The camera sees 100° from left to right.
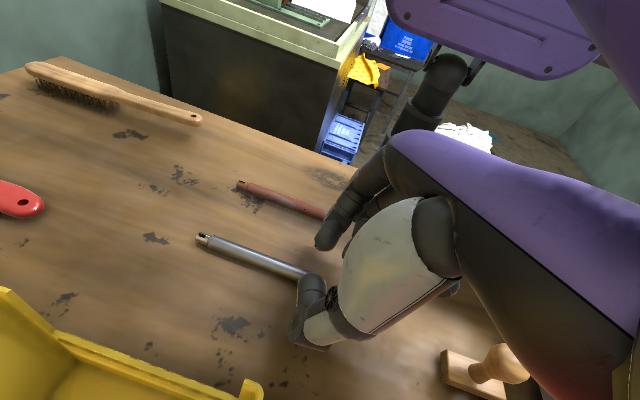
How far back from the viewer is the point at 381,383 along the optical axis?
266 millimetres

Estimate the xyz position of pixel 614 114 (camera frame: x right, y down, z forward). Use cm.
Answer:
(325.5, -94.5, 300.2)

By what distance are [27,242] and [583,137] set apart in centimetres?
466.5

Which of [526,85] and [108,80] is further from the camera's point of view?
[526,85]

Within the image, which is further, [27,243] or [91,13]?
[91,13]

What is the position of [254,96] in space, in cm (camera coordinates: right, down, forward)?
(-32.9, -52.0, 136.5)

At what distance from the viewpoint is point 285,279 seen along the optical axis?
31.3 centimetres

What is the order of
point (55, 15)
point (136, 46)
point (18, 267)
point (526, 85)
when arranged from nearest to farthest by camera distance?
point (18, 267)
point (55, 15)
point (136, 46)
point (526, 85)

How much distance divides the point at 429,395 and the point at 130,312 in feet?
0.979

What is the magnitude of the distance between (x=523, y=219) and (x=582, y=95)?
463.9cm

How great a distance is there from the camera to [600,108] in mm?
3201

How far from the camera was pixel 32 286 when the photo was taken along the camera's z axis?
24.6 cm

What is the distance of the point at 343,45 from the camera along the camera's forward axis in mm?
1247

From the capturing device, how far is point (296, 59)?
1.198m

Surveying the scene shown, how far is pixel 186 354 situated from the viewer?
241 mm

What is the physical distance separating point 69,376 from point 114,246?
12.0 cm

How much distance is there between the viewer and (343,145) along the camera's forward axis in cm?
164.9

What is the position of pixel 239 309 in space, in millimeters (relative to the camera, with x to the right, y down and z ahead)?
(-82, 112, 278)

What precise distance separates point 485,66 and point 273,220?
4000mm

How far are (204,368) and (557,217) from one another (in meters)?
0.272

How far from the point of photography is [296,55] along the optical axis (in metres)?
1.186

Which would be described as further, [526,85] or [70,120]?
[526,85]

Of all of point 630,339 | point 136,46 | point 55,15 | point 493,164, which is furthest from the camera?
point 136,46
